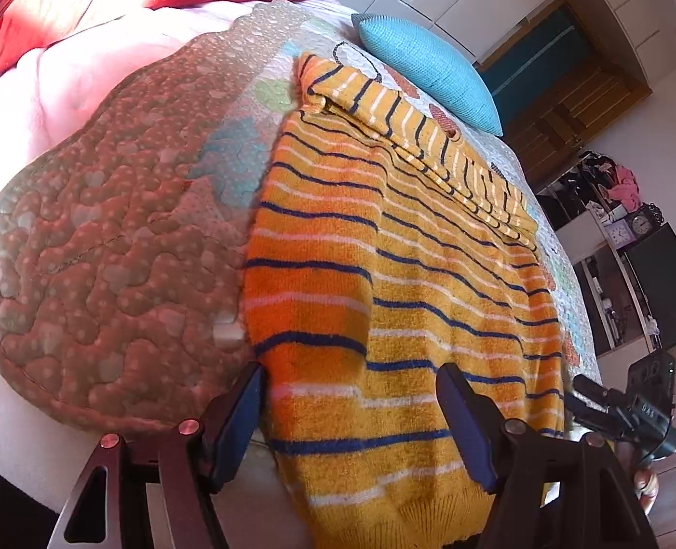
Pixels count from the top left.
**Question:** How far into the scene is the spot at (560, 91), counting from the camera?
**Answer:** roughly 200.4cm

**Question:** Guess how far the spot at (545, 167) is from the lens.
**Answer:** roughly 213.6cm

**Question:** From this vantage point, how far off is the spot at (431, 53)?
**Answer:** roughly 47.7cm

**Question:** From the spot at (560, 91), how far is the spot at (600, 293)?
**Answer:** roughly 233.8cm

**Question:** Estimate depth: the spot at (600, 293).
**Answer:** roughly 122.9cm

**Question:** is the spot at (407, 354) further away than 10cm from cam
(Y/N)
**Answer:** Y

